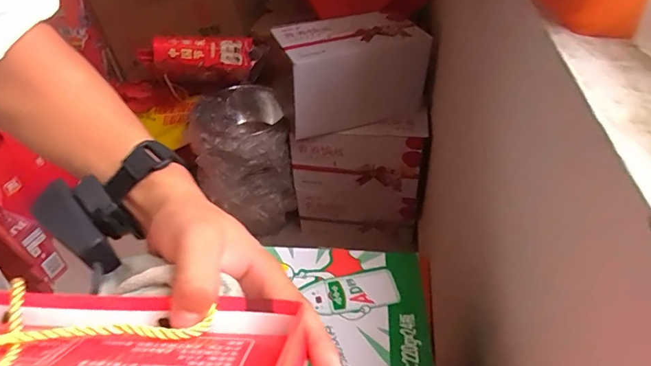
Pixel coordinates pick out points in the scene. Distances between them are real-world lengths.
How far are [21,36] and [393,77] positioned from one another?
891 millimetres

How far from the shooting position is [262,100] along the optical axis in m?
1.28

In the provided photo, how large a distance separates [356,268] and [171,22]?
1.13 metres

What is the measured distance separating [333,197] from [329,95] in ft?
1.07

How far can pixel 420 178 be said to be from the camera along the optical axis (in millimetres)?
1214

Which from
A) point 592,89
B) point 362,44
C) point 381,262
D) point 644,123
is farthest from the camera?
point 362,44

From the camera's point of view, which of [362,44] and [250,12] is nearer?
[362,44]

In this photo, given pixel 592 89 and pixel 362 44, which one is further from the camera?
pixel 362 44

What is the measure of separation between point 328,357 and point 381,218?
1.12m

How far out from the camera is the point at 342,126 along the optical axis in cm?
115.6

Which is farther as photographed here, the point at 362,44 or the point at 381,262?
the point at 362,44

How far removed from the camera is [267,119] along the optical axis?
1294 mm

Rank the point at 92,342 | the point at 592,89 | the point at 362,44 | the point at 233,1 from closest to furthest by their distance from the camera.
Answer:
the point at 92,342, the point at 592,89, the point at 362,44, the point at 233,1

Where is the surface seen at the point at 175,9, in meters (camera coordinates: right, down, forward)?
(-0.456, -0.526, 1.290)

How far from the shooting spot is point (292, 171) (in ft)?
4.06

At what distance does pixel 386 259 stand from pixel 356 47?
0.67 m

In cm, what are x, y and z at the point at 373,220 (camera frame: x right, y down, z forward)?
(13.7, 10.9, 132.9)

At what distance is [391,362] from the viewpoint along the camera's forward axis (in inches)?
15.96

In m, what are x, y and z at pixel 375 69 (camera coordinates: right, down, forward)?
(0.118, -0.277, 1.083)

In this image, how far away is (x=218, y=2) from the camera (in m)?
1.25

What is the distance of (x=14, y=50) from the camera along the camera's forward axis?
0.30 m

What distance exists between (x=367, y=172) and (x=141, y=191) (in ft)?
3.19

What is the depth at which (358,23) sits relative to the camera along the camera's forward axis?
3.568ft
